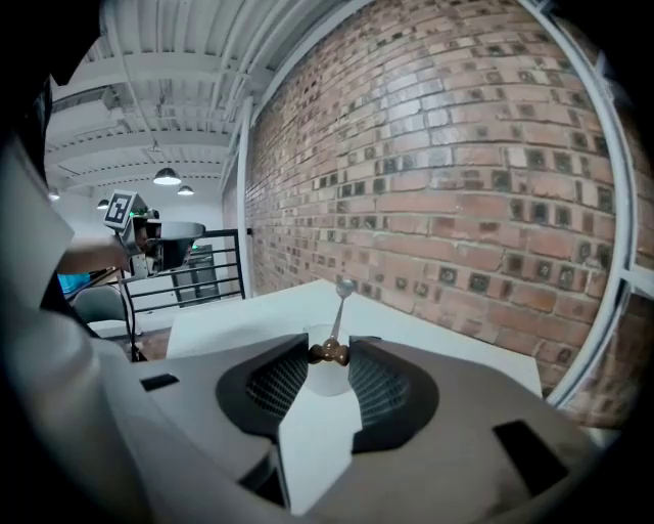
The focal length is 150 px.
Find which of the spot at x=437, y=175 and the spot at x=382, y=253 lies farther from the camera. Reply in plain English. That would be the spot at x=382, y=253.
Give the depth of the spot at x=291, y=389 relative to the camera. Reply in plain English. Roughly 8.4 cm from the viewpoint.
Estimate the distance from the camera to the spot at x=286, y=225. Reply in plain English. The spot at x=286, y=225 sits about 99.1 cm away.
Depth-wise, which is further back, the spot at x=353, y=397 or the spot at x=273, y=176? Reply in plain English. It would be the spot at x=273, y=176.
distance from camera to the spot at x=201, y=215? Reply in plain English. Looks like 429.9 cm.
